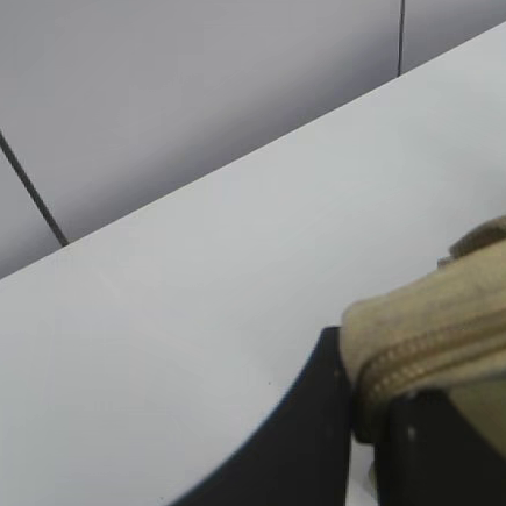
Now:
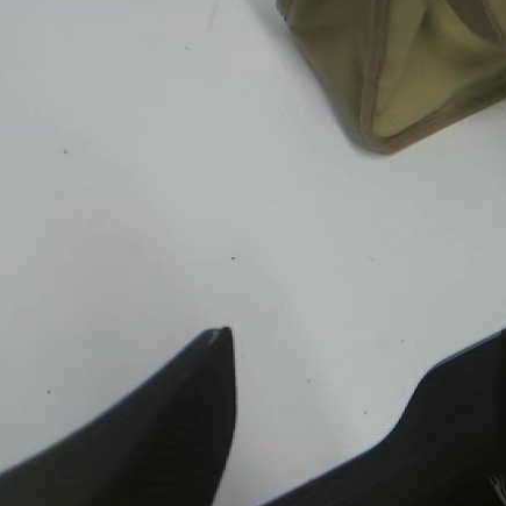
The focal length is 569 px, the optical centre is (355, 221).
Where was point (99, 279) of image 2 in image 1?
out of view
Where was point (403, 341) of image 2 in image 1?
out of view
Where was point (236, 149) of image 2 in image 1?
out of view
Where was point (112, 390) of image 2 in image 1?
out of view
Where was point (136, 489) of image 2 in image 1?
on the gripper
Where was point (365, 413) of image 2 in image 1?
out of view
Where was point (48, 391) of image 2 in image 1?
out of view
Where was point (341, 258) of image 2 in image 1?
out of view
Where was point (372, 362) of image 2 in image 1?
out of view
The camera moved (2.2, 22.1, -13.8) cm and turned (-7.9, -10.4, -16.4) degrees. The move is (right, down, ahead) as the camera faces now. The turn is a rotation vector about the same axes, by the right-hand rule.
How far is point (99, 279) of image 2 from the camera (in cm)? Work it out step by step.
In image 1: out of view, so can't triangulate
Depth ≈ 32.9 cm
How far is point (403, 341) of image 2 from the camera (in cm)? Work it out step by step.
In image 1: out of view, so can't triangulate
Depth ≈ 32.1 cm
